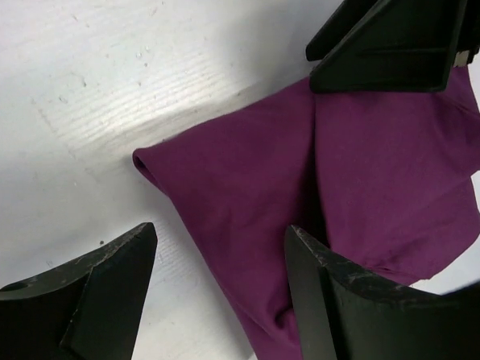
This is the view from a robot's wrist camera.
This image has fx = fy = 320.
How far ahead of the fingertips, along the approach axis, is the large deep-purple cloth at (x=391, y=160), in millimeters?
about 90 mm
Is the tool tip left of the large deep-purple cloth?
yep
